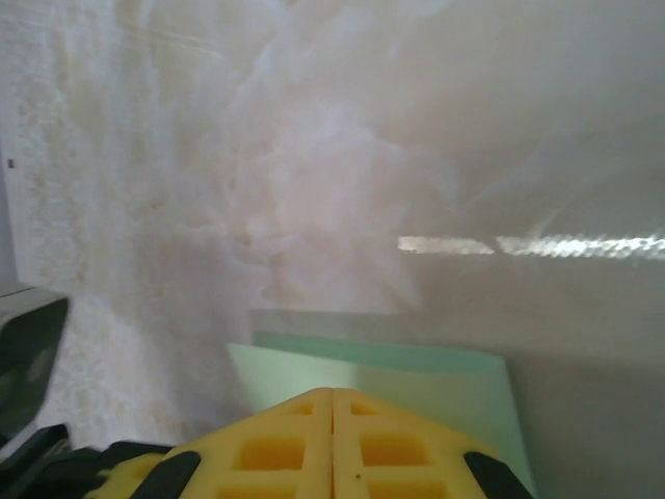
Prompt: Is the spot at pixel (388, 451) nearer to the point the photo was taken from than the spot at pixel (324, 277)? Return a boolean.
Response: true

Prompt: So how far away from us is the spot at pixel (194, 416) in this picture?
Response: Somewhere near 18.7 cm.

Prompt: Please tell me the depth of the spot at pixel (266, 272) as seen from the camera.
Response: 13.7 cm.

